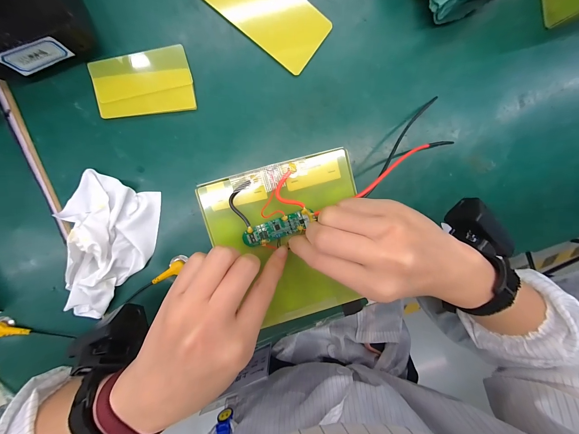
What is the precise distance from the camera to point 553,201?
316 mm

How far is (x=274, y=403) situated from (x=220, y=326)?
0.202 meters

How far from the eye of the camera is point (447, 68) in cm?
29.1

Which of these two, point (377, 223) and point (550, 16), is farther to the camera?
point (550, 16)

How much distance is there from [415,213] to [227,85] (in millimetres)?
230

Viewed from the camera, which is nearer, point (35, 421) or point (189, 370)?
point (189, 370)

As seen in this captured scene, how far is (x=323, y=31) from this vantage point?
0.880 ft

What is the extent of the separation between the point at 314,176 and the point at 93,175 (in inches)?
9.11

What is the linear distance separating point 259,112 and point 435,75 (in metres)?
0.213

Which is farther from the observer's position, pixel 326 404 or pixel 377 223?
pixel 326 404

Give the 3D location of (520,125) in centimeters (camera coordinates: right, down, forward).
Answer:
(29.0, -11.5, 30.7)

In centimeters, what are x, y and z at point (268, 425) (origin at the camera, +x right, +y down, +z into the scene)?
(-2.1, 21.3, 25.0)

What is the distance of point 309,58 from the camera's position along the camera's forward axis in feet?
0.887

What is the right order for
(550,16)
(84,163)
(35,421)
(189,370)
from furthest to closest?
(550,16)
(84,163)
(35,421)
(189,370)

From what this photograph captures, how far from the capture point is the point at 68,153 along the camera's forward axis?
25.6 centimetres

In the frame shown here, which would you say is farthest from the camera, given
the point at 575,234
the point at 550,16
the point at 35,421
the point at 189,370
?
the point at 575,234

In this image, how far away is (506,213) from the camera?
30.7 centimetres

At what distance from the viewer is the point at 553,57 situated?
0.301 metres

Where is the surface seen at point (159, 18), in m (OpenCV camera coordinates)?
(-0.133, -0.203, 0.251)

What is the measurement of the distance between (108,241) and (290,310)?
0.204 m

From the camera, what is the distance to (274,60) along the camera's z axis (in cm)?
26.9

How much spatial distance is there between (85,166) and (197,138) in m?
0.117

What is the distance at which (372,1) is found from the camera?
0.271 metres
